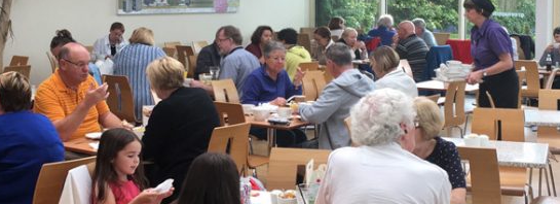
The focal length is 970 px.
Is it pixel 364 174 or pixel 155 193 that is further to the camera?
pixel 155 193

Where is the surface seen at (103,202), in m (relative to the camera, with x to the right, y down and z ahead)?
(-0.77, 0.44, 4.19)

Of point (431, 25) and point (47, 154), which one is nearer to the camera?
point (47, 154)

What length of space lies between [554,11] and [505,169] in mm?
9709

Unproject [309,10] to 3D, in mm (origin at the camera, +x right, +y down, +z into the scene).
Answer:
(547, -1683, 18109)

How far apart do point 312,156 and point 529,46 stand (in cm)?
989

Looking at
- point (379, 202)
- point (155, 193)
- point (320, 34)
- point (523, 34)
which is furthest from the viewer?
point (523, 34)

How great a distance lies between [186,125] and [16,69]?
579 centimetres

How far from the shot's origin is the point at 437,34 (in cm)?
1633

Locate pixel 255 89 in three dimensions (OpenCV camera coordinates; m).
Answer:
(-0.20, -0.11, 8.03)

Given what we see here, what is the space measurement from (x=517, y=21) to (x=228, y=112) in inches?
391

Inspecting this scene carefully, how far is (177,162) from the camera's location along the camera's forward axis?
17.1ft

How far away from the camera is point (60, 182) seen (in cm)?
441

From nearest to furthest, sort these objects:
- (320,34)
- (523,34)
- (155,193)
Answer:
(155,193), (320,34), (523,34)

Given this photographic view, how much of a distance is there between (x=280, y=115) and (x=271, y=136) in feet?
2.15

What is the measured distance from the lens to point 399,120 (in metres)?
3.42

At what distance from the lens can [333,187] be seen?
3440 mm

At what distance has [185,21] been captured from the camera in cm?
1542

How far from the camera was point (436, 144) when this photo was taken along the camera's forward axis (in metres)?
4.40

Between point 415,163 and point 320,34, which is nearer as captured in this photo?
point 415,163

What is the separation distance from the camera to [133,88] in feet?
27.1

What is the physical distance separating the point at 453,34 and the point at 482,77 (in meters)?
8.54

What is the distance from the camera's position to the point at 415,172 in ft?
10.9
